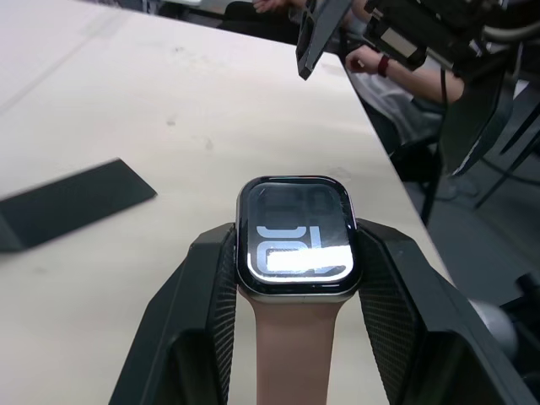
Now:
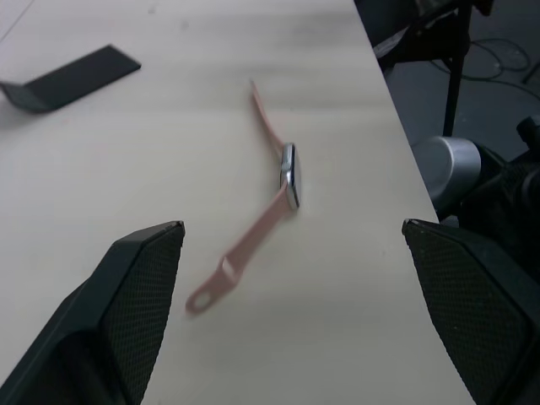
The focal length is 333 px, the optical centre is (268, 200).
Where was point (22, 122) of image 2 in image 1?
out of view
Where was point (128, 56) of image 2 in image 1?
[139, 178]
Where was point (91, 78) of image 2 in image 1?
[89, 204]
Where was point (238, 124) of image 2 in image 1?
hidden
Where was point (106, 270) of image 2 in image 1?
on the gripper
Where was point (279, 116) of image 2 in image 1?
hidden
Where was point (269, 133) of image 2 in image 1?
hidden
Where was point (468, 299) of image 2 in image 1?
on the gripper
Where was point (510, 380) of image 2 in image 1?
on the gripper
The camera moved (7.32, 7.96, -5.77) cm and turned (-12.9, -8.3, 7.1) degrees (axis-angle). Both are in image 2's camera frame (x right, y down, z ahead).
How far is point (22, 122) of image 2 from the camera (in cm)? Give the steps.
In image 1: out of view, so can't triangulate
Depth ≈ 29.7 cm
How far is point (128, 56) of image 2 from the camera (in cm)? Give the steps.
In image 1: (139, 178)
Lens distortion: small
Corrected for the turn = (139, 178) rotated by (12.9, 8.3, -7.1) degrees = (182, 116)
Shift in y = 116 − 56 = 60 px
Pixels from centre = 116 − 200 = -84 px
Depth = (focal length × move down − pixels from centre × move ahead) ÷ shift = (333 × 7.96 − (-84) × (-5.77)) ÷ 60 = (2650.68 − 484.68) ÷ 60 = 2166 ÷ 60 = 36.1 cm
